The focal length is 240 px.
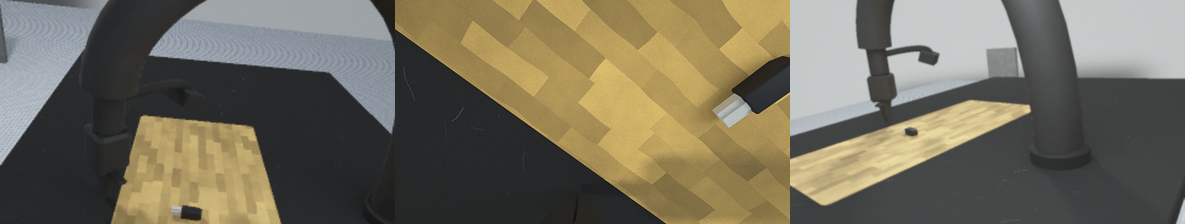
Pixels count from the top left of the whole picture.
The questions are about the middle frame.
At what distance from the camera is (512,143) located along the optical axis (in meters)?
0.158

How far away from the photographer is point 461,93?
0.146 m

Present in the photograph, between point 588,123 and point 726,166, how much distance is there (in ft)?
0.315

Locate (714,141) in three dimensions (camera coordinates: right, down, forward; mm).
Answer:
(78, 19, 151)

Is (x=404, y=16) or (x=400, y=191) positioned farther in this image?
(x=400, y=191)

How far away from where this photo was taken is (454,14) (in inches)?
5.03

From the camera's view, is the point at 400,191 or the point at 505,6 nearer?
the point at 505,6

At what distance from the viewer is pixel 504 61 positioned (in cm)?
13.6

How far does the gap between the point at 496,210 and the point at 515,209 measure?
1.5 centimetres

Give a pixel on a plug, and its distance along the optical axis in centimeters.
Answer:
[756,91], 12.3 centimeters

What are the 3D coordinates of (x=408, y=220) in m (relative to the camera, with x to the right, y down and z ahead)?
(-0.146, 0.086, 0.189)

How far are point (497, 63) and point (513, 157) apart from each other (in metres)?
0.064

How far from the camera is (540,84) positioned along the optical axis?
0.462 ft

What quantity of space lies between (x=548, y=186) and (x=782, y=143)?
15.6cm

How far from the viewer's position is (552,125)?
151 mm

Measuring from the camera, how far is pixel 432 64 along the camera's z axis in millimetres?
140

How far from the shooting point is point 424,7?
0.127 meters

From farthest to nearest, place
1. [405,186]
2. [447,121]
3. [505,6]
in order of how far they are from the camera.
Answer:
[405,186] > [447,121] > [505,6]
